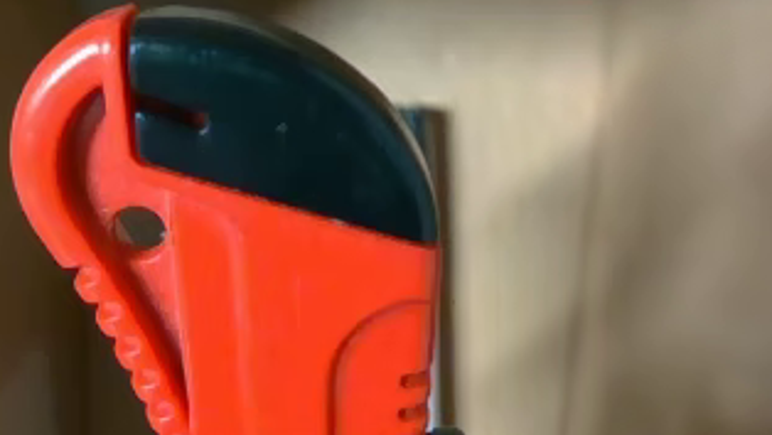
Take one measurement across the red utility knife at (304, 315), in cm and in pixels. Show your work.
Actual size ≈ 3.0 cm
Edges: (133, 386), (435, 262)
Size in pixels = √((435 - 133)² + (386 - 262)²) = 326 px
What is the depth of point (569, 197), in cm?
20.0
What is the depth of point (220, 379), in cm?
7.3
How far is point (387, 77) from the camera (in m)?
0.199
